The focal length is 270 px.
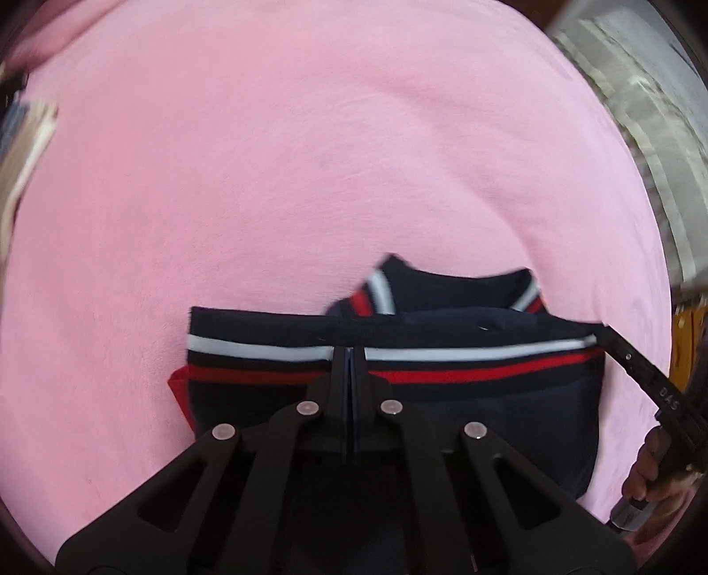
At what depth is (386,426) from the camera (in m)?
0.08

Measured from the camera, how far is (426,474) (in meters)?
0.05

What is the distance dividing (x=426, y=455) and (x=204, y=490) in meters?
0.06

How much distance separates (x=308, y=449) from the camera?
70 mm

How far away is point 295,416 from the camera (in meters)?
0.08

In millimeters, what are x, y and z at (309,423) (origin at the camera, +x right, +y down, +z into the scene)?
(-14, 43, 77)

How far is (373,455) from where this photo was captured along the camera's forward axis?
0.07 metres

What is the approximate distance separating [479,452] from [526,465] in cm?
1.6

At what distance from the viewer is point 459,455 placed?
0.07 meters

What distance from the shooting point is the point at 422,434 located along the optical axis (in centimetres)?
6.9

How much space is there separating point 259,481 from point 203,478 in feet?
0.06

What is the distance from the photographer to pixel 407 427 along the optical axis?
0.07 metres

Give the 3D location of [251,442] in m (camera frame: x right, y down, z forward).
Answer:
(-0.032, 0.049, 0.070)

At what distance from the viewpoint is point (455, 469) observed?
0.06m

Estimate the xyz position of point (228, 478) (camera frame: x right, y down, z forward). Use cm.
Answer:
(-3.4, 5.3, 5.5)

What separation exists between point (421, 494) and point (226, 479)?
0.05 m
